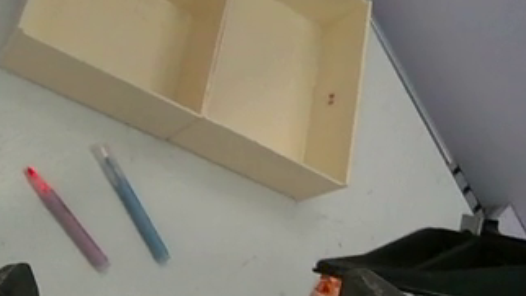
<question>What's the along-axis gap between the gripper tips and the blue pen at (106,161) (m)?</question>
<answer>0.312</answer>
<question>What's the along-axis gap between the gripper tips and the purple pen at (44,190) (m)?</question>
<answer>0.266</answer>
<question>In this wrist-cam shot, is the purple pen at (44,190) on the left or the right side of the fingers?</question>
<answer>left</answer>
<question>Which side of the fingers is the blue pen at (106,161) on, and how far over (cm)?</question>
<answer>left 8.7</answer>
